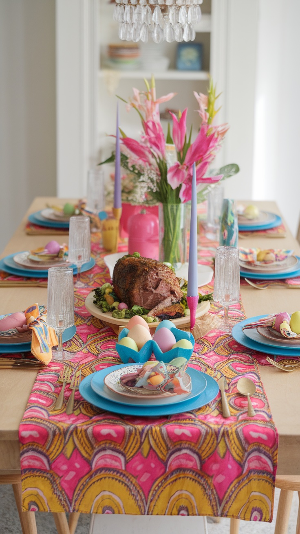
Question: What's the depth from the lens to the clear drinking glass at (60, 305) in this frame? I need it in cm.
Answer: roughly 194.8 cm

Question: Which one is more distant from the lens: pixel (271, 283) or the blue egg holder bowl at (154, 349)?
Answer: pixel (271, 283)

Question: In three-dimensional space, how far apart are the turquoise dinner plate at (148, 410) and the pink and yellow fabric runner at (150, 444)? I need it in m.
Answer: roughly 0.070 m

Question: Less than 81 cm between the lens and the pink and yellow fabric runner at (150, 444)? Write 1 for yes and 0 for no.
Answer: 0

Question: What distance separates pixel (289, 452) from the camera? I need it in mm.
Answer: roughly 1676 mm

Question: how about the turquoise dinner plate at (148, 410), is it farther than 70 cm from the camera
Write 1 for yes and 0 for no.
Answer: 1

